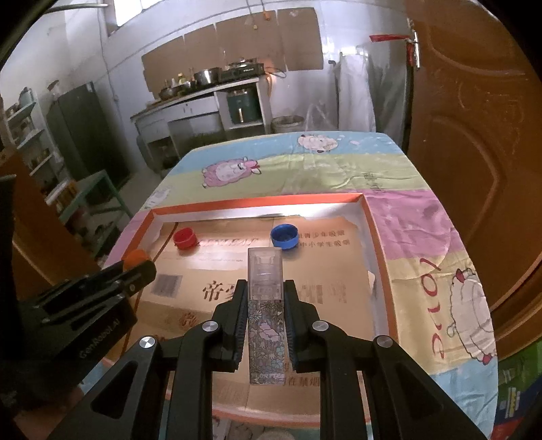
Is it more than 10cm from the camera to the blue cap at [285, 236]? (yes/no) Yes
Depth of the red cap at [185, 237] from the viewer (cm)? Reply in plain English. Somewhere near 26cm.
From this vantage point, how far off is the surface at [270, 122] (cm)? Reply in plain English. 156cm or so.
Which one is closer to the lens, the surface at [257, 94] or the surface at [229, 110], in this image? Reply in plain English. The closer one is the surface at [257, 94].
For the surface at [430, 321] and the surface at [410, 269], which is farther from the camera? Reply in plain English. My answer is the surface at [410, 269].
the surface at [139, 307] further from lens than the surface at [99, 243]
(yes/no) No
